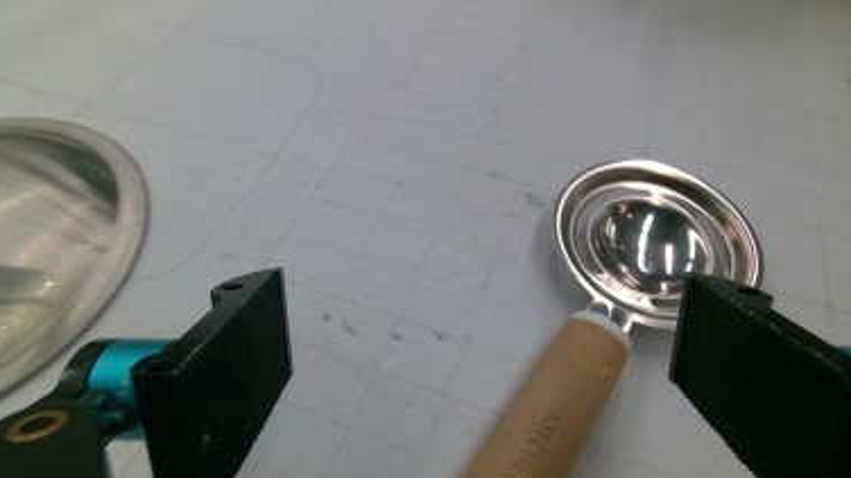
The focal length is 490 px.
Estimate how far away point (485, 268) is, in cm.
18.3
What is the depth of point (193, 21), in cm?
27.2
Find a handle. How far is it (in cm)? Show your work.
Position in the image: (542, 431)
Edges: (498, 419), (573, 466)
Apparent size = √((573 - 498)² + (466 - 419)²) = 89 px
Real size ≈ 2.3 cm
Distance from the camera = focal length · real size / apparent size = 490 · 2.3 / 89 = 12.7 cm
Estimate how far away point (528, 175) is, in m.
0.211
